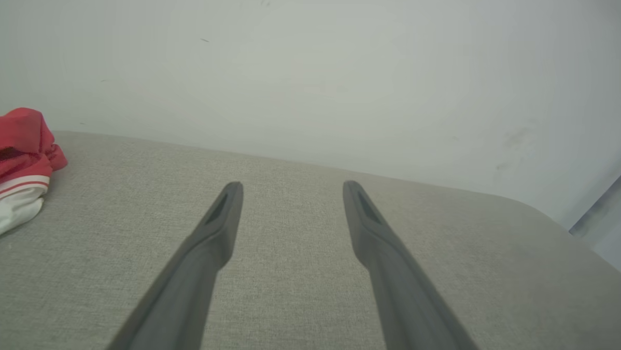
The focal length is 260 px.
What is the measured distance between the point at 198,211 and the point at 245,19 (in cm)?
40.3

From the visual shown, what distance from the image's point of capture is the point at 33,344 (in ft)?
0.509

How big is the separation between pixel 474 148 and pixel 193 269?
0.826 meters

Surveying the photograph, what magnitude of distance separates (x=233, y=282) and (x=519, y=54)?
790 millimetres

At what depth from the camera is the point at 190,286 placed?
0.210ft

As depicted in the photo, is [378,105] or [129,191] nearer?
[129,191]

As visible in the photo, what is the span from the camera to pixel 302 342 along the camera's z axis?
206mm

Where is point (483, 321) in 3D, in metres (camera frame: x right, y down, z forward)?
(0.182, 0.154, 0.266)

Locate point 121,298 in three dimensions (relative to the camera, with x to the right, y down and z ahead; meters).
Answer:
(-0.152, 0.100, 0.195)

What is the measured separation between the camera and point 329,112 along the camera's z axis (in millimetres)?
612

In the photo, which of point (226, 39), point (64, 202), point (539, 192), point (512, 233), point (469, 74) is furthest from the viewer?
point (539, 192)

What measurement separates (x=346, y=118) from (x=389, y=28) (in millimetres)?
210

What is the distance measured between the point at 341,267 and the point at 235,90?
1.469 feet

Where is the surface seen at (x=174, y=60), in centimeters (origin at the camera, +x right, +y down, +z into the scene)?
(-28.3, -23.9, 51.0)

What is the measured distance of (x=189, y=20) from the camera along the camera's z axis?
47.9cm

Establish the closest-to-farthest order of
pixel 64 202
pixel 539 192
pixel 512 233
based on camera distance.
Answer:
1. pixel 64 202
2. pixel 512 233
3. pixel 539 192

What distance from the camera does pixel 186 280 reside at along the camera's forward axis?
6.4 centimetres

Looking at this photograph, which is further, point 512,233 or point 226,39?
point 226,39

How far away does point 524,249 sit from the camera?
1.344 ft

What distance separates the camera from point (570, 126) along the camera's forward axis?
73.3 cm

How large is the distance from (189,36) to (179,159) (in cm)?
27.5

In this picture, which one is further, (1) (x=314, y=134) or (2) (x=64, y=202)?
(1) (x=314, y=134)

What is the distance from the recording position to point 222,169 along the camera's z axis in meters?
0.397
